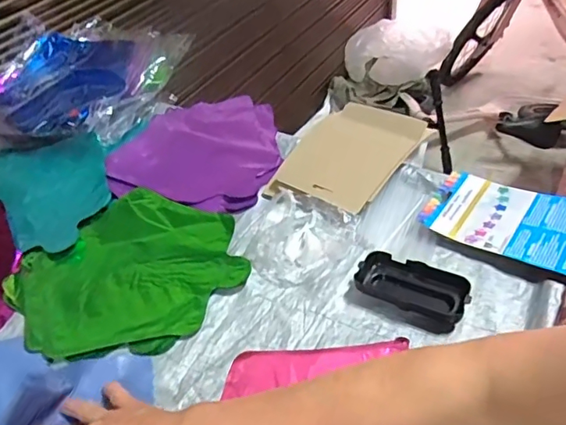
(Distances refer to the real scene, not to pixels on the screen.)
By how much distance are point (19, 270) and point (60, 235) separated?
0.205 feet

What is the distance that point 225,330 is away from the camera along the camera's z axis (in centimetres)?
52.9

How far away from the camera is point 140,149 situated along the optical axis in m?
0.801

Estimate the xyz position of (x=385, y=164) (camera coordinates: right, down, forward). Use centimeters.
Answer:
(12.9, -6.1, 65.6)

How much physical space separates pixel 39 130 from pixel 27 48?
24.3 cm

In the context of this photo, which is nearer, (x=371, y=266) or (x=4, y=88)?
(x=371, y=266)

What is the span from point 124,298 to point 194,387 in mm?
143

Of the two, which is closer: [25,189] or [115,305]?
[115,305]

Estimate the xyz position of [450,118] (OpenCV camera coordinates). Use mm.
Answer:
(601, -337, 1860)

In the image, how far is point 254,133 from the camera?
76.4cm

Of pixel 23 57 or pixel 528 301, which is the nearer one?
pixel 528 301

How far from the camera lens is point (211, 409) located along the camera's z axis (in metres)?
0.385

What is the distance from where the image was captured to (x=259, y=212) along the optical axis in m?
0.643

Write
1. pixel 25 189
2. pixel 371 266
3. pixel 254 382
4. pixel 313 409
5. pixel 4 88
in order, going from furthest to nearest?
pixel 4 88, pixel 25 189, pixel 371 266, pixel 254 382, pixel 313 409

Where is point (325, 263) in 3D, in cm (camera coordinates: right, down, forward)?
(4.7, 5.7, 57.4)

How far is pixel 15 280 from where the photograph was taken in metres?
0.601

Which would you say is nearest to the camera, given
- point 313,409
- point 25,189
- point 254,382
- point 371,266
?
point 313,409

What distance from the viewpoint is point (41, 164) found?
0.763 metres

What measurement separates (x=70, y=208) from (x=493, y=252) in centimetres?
52.1

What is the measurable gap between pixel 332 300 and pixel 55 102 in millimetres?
531

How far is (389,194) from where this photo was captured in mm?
639

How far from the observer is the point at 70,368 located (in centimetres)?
50.7

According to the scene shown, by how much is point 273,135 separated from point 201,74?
1576mm
